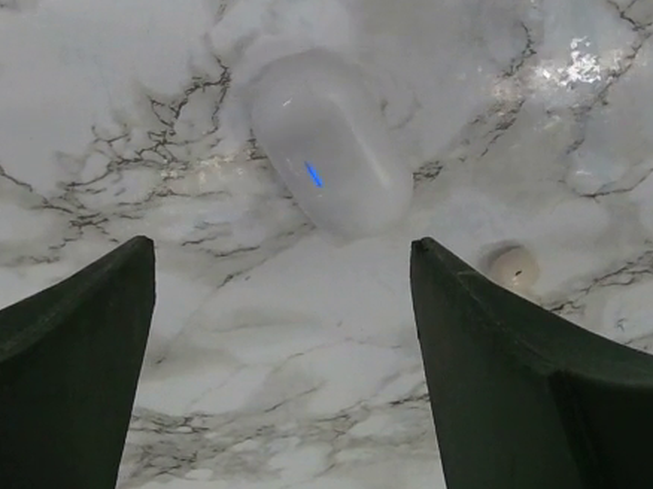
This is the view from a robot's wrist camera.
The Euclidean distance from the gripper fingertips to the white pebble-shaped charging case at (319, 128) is 2.4in.
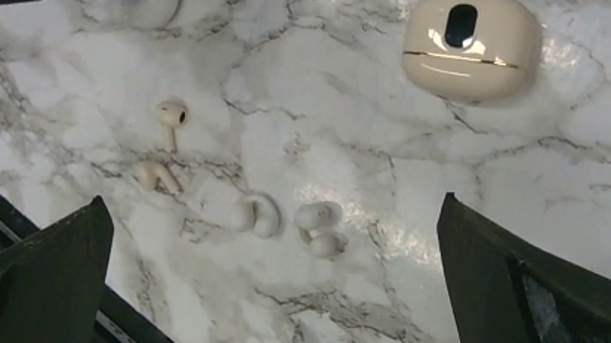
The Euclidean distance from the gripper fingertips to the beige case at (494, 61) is 5.2in.
